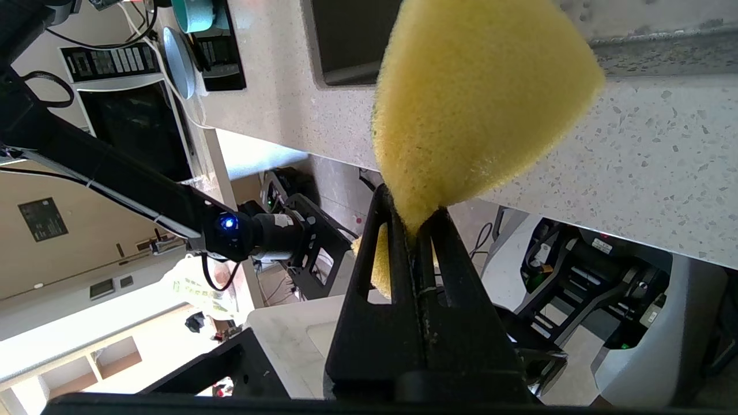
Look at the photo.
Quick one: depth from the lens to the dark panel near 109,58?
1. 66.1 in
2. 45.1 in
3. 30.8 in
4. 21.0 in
2
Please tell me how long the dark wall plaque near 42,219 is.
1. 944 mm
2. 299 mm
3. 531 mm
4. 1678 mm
2
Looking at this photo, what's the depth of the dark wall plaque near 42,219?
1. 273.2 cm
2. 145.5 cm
1
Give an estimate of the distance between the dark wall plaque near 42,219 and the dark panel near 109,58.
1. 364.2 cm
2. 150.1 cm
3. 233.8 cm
3
